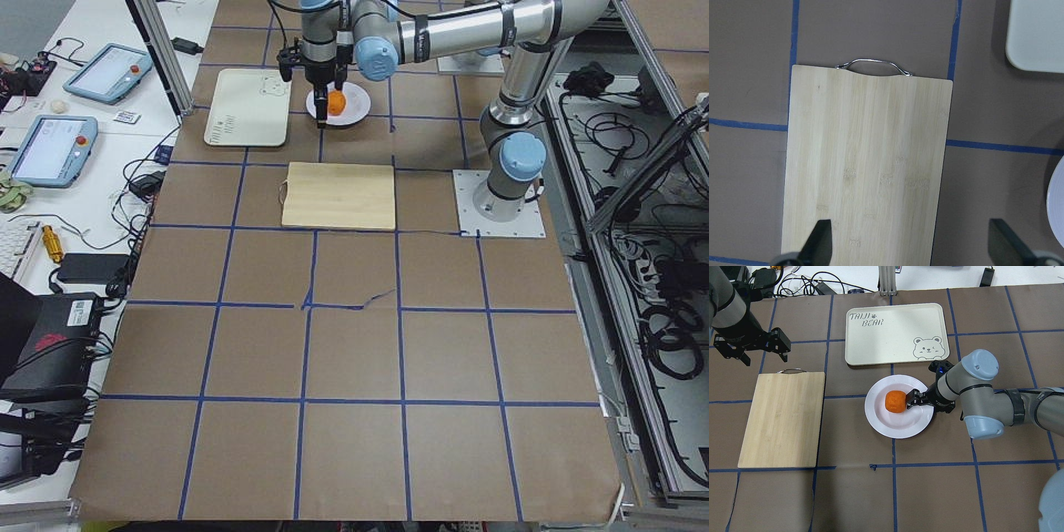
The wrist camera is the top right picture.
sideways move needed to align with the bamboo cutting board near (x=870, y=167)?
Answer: Roughly 1.6 inches left.
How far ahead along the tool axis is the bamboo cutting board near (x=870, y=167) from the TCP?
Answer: About 9.4 inches.
